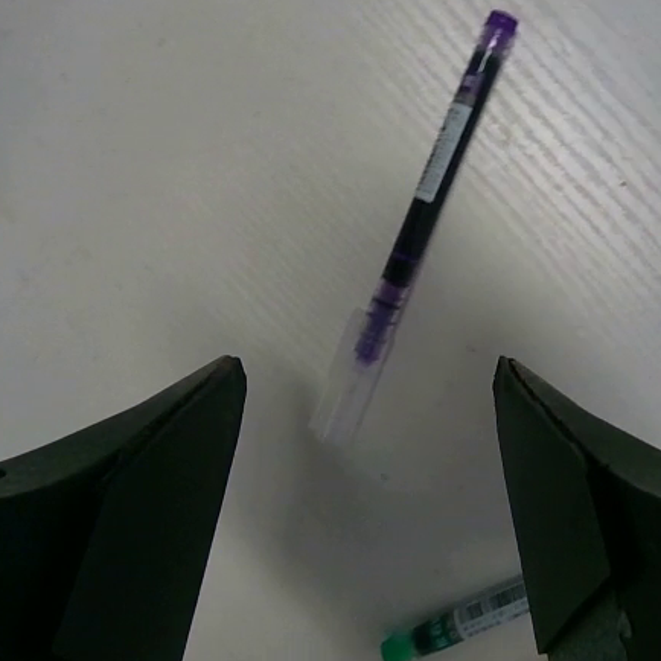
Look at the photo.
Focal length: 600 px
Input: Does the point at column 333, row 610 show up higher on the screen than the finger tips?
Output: no
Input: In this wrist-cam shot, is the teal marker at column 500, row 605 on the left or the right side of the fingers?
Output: right
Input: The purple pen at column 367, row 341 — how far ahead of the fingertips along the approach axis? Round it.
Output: around 3 cm
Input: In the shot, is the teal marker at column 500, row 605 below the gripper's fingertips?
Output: yes
